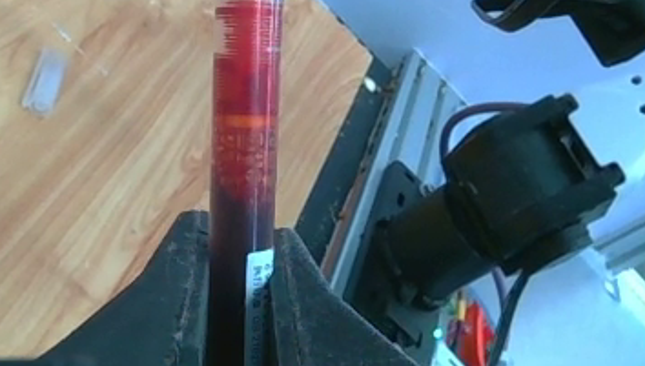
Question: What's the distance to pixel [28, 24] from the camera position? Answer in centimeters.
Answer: 40.7 cm

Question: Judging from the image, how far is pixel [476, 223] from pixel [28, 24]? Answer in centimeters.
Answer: 28.3 cm

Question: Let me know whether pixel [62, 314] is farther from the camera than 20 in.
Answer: Nope

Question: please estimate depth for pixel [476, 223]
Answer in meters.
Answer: 0.484 m

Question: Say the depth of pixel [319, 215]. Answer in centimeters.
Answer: 52.1 cm

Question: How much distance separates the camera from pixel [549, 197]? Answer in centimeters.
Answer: 44.0 cm

